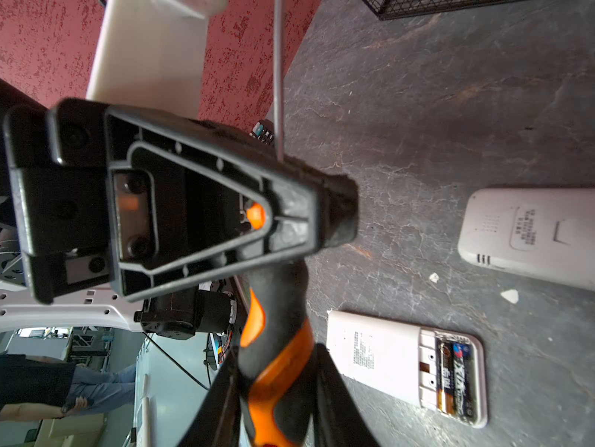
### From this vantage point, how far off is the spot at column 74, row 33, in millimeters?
~390 millimeters

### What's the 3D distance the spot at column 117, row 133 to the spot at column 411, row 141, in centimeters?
~27.1 centimeters

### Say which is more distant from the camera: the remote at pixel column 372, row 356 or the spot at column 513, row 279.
The remote at pixel column 372, row 356

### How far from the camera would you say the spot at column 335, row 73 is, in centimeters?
~40.3 centimeters

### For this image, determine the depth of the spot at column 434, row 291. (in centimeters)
~22.3 centimeters

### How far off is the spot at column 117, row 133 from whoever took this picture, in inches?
~3.1 inches

